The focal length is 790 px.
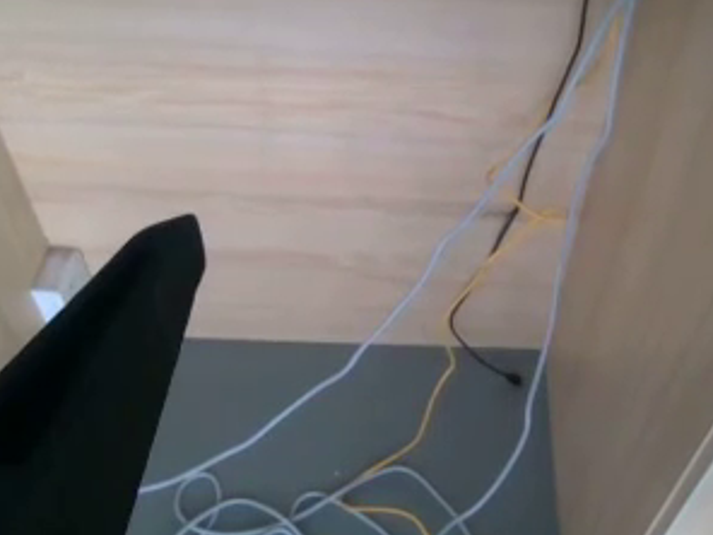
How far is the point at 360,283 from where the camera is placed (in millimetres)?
1180

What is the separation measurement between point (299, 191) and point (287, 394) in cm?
33.5

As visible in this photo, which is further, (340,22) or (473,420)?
(473,420)

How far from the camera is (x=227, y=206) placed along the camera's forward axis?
110.0 cm

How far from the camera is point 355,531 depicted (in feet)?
3.624

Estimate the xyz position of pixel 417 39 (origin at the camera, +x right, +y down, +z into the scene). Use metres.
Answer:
(0.069, -0.244, 0.881)

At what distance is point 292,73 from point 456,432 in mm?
562

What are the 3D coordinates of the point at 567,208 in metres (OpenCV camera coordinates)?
(0.273, -0.075, 1.030)

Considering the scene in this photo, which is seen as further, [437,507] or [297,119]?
[437,507]

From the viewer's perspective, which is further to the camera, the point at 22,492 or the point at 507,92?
the point at 507,92

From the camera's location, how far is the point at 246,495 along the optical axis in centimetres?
114.4

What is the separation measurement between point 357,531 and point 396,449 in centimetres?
12.7

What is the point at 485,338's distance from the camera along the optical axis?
1.241 metres

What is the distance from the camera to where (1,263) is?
1.053 meters

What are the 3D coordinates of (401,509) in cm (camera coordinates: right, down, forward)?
(6.4, 33.2, 111.8)

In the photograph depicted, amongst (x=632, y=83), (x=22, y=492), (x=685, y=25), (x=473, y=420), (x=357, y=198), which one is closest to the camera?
(x=22, y=492)

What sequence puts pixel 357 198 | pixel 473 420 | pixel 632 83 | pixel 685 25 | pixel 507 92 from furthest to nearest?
pixel 473 420 → pixel 357 198 → pixel 507 92 → pixel 632 83 → pixel 685 25

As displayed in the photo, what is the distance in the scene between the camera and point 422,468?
1.150 meters

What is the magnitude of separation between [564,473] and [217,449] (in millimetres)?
487

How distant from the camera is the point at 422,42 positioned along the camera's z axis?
88.2cm

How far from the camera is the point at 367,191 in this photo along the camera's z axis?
3.449ft

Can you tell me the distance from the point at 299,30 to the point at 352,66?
69mm

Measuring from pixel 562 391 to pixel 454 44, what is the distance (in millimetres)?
498
